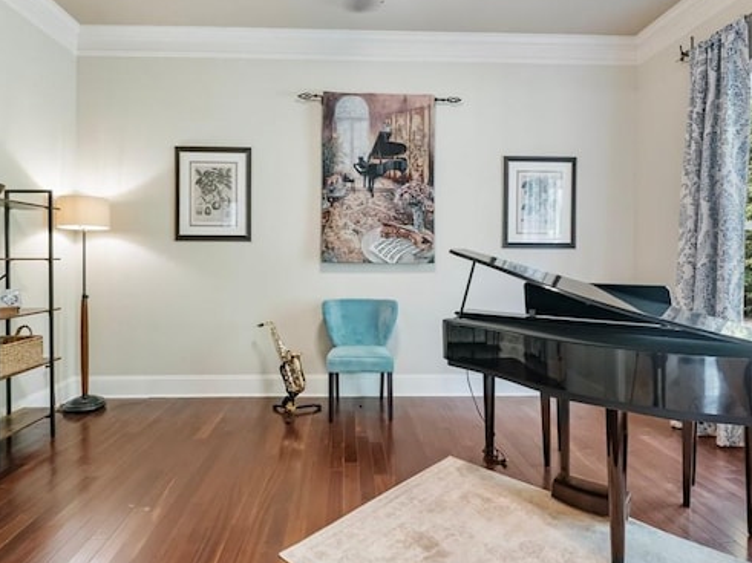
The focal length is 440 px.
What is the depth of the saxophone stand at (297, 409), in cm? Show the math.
Endpoints: (282, 417), (321, 404)
Real size ≈ 31.9 cm
Apparent size = √((321 − 282)² + (417 − 404)²) = 41 px
Distance = focal length × real size ÷ apparent size = 440 × 31.9 ÷ 41 = 342.3 cm
